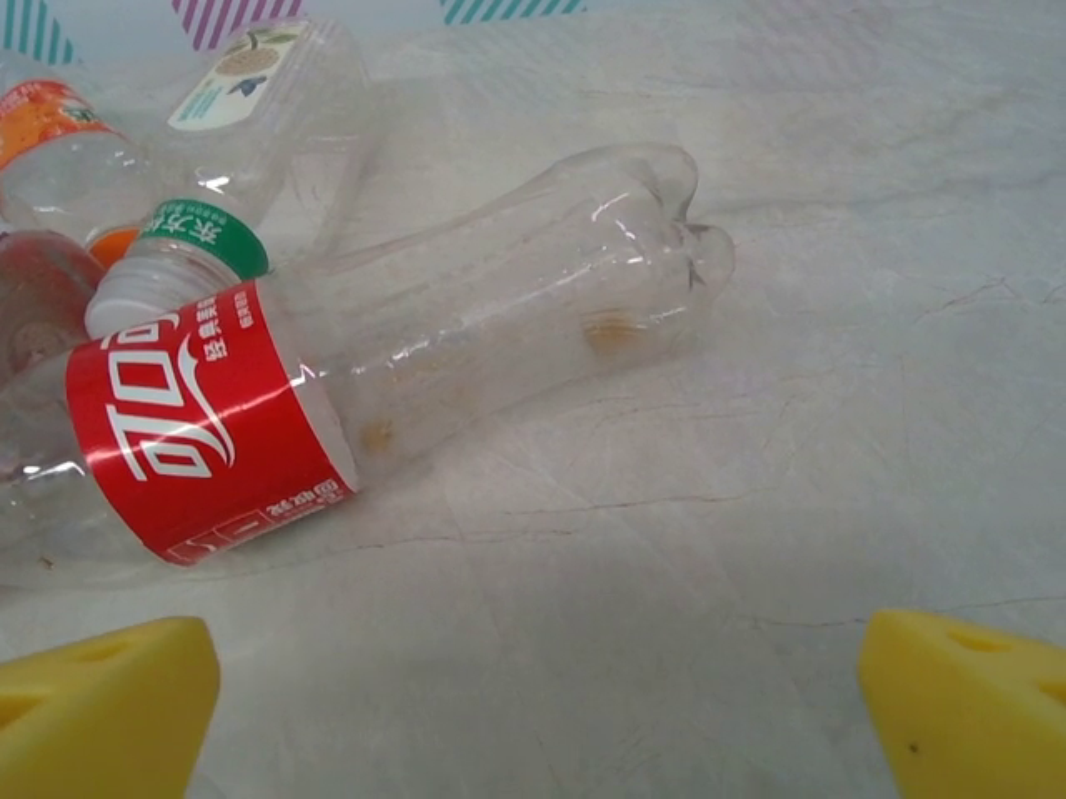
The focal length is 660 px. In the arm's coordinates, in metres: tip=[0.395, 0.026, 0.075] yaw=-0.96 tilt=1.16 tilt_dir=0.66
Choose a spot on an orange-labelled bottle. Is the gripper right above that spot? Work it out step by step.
Orange-labelled bottle: at (50, 125)
Where the gripper would land: (568, 750)
Offset right in the image ~ -0.186 m
Offset up in the image ~ 0.210 m
Image right, in the arm's axes = (cos(yaw), sin(yaw)) = (cos(-0.96), sin(-0.96)) = (0.574, -0.819)
Image up, in the arm's axes = (-sin(yaw), cos(yaw)) = (0.819, 0.574)
Move = offset right * image right + offset up * image up = -0.186 * (0.574, -0.819) + 0.210 * (0.819, 0.574) = (0.065, 0.273) m
New position = tip + move = (0.395, 0.026) + (0.065, 0.273) = (0.460, 0.299) m
Distance to move = sqrt(0.065**2 + 0.273**2) = 0.281 m
Lined up (within 0.02 m)? 0.281 >= 0.02, so no
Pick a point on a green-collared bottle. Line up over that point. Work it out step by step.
Green-collared bottle: at (250, 100)
Where the gripper would land: (568, 750)
Offset right in the image ~ -0.097 m
Offset up in the image ~ 0.193 m
Image right, in the arm's axes = (cos(yaw), sin(yaw)) = (cos(-0.96), sin(-0.96)) = (0.574, -0.819)
Image up, in the arm's axes = (-sin(yaw), cos(yaw)) = (0.819, 0.574)
Move = offset right * image right + offset up * image up = -0.097 * (0.574, -0.819) + 0.193 * (0.819, 0.574) = (0.102, 0.190) m
New position = tip + move = (0.395, 0.026) + (0.102, 0.190) = (0.497, 0.216) m
Distance to move = sqrt(0.102**2 + 0.190**2) = 0.216 m
Lined up to begin with (within 0.02 m)? 0.216 >= 0.02, so no
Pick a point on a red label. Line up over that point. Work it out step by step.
Red label: at (214, 420)
Where the gripper would land: (568, 750)
Offset right in the image ~ -0.070 m
Offset up in the image ~ 0.055 m
Image right, in the arm's axes = (cos(yaw), sin(yaw)) = (cos(-0.96), sin(-0.96)) = (0.574, -0.819)
Image up, in the arm's axes = (-sin(yaw), cos(yaw)) = (0.819, 0.574)
Move = offset right * image right + offset up * image up = -0.070 * (0.574, -0.819) + 0.055 * (0.819, 0.574) = (0.005, 0.089) m
New position = tip + move = (0.395, 0.026) + (0.005, 0.089) = (0.400, 0.115) m
Distance to move = sqrt(0.005**2 + 0.089**2) = 0.089 m
Lined up to begin with (within 0.02 m)? 0.089 >= 0.02, so no
